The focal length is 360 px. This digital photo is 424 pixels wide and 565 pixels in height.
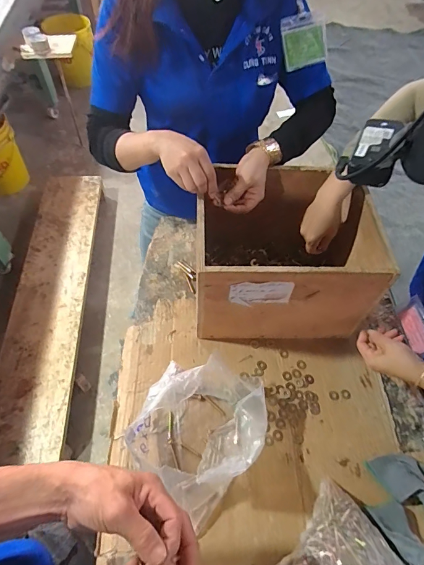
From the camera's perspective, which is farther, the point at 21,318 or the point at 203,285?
the point at 21,318

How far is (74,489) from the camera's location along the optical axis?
37.0 cm

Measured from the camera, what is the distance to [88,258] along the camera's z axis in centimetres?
160.2

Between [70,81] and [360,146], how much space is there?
2472 millimetres

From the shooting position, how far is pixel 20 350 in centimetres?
136.2

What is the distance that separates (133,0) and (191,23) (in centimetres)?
10.3

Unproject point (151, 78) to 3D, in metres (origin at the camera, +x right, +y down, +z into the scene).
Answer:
(-0.115, -0.385, 0.683)

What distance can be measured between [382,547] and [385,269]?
0.40 meters

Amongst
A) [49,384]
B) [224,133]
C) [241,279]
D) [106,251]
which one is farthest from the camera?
[106,251]

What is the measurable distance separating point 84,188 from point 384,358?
1.63 metres

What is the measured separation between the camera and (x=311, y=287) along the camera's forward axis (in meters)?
0.60

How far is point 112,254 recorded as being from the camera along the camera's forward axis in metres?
1.71

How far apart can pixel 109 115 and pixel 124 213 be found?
125.5 cm

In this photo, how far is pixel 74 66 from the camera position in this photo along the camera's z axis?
2219 mm

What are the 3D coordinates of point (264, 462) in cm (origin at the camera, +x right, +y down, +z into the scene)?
(9.1, 31.0, 62.5)

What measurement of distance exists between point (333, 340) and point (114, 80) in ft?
2.19

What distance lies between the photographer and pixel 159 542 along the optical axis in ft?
1.16

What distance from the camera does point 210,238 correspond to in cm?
82.4

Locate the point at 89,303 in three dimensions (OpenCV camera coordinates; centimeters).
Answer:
(-55.2, 9.6, 163.2)

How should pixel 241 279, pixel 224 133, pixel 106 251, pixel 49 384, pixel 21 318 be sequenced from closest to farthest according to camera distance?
pixel 241 279, pixel 224 133, pixel 49 384, pixel 21 318, pixel 106 251

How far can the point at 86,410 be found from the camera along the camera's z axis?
136.2 cm

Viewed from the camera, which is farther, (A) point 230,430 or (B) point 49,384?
(B) point 49,384

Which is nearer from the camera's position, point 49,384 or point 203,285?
point 203,285
